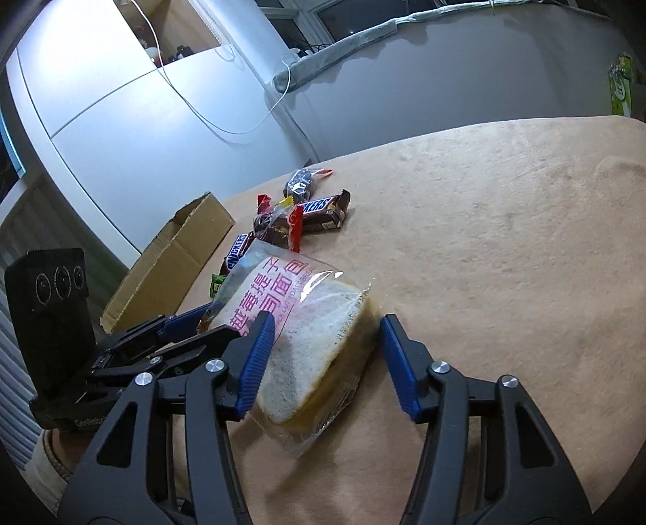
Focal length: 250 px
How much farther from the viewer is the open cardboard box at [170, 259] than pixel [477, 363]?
0.180 m more distance.
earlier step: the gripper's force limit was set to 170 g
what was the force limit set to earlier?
it was set to 170 g.
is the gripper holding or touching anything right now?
it doesn't look like it's gripping anything, though its open jaws are right around a clear plastic packet.
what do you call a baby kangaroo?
a joey
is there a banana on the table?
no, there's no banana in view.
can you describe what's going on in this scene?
a black gripper with blue ridged pads is reaching over a table with a tan covering. there's some bread in a clear packet with pink writing, a few wrapped snacks and a cardboard box. behind the table are white cabinets, a pale wall and part of a window.
